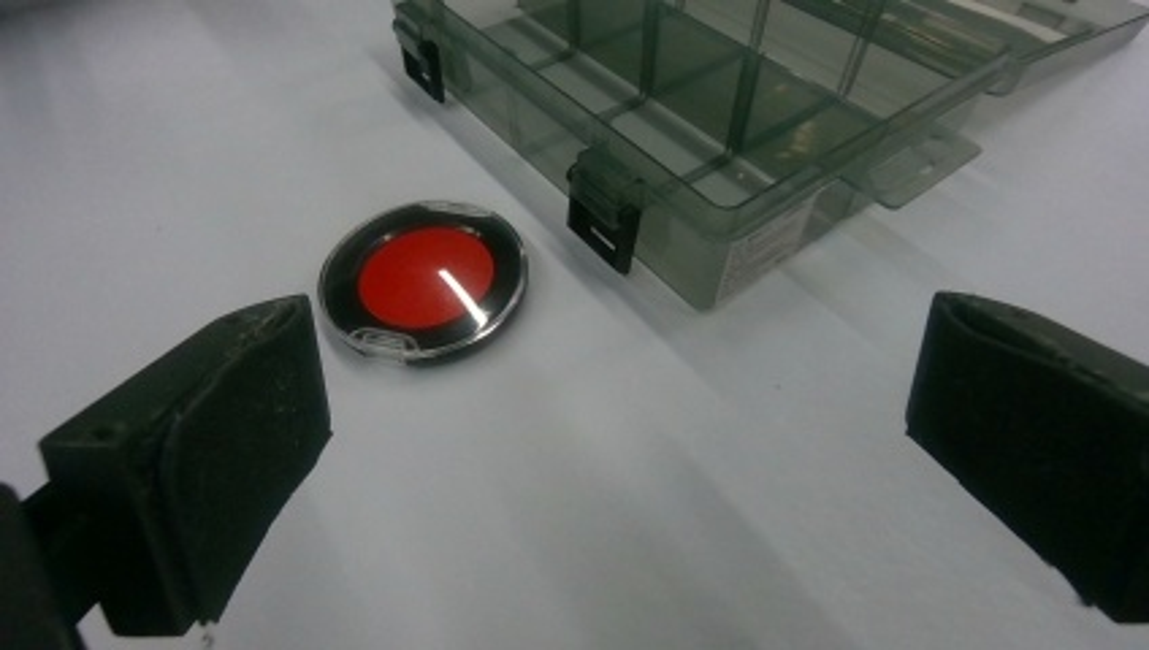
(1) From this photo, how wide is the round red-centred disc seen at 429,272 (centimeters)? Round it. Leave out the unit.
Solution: 4
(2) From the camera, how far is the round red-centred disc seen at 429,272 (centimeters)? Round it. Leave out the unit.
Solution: 18
